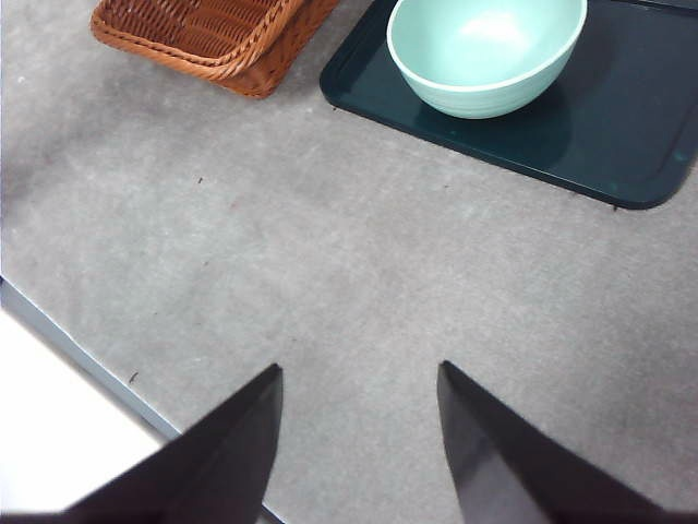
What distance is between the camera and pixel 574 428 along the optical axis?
0.254 meters

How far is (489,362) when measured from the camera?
0.279 meters

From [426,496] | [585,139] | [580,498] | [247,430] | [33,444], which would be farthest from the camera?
[33,444]

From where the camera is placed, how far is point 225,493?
3.32 inches

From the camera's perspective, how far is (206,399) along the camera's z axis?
31.8 centimetres

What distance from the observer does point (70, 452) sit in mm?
326

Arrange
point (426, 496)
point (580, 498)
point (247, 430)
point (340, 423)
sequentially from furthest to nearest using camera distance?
1. point (340, 423)
2. point (426, 496)
3. point (247, 430)
4. point (580, 498)

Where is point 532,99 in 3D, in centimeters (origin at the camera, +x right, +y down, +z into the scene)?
(11.1, -10.2, 31.3)

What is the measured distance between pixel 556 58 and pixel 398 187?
123mm

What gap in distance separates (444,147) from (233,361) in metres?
0.206

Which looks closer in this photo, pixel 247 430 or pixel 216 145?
pixel 247 430

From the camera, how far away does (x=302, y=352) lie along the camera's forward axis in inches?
12.30

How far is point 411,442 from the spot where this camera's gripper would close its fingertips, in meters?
0.169

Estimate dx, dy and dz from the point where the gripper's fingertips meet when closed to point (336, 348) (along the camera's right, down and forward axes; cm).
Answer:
(-1.4, 2.6, 18.4)

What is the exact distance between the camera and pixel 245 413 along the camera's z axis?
0.095m

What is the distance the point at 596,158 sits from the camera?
308mm

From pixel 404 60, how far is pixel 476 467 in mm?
289

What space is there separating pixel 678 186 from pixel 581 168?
0.174 ft

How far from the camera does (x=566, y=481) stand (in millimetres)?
72

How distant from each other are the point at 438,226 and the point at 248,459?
24.8 centimetres

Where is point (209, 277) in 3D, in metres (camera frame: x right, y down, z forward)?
(-0.107, 0.013, 0.356)

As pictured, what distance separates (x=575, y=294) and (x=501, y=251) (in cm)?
4.9

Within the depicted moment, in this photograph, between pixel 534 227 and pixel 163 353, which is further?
pixel 163 353

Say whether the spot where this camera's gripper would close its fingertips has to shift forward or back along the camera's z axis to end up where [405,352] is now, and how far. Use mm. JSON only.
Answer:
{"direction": "forward", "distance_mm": 171}

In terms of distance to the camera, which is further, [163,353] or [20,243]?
[20,243]

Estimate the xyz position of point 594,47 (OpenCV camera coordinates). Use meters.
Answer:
(0.165, -0.148, 0.344)

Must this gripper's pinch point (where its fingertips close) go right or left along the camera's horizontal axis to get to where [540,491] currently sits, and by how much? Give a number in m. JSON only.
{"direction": "right", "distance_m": 0.025}
